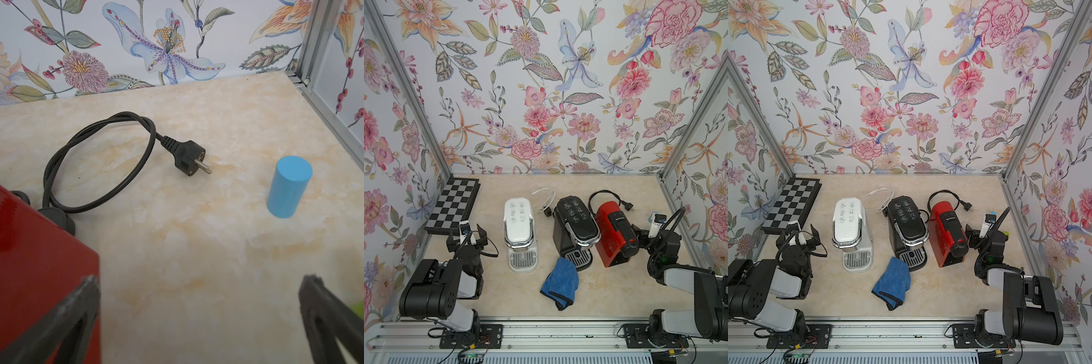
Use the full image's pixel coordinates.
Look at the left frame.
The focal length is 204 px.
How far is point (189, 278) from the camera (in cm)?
18.3
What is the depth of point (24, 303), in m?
0.114
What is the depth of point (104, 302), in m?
0.176
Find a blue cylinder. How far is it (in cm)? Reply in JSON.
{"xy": [290, 186], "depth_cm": 17.9}
